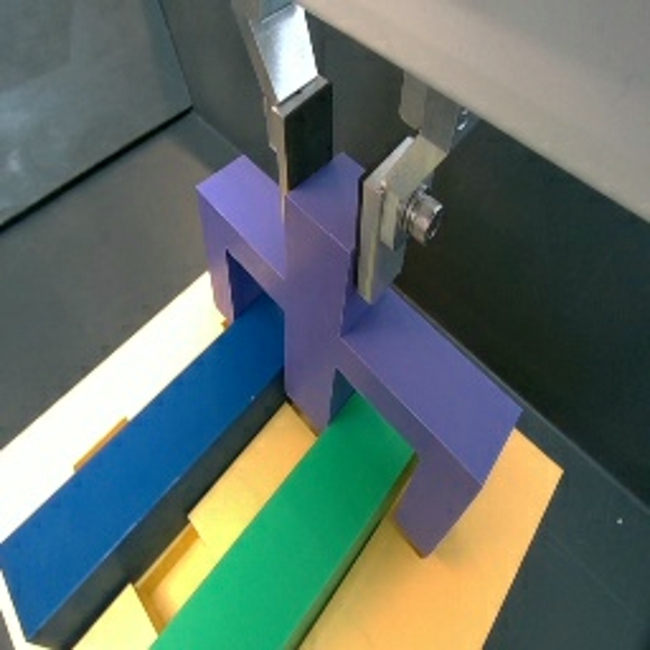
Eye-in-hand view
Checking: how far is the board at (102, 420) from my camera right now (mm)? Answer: I'd say 227 millimeters.
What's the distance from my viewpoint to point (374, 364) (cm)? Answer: Estimated at 15.3 centimeters.
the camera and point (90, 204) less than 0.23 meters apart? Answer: No
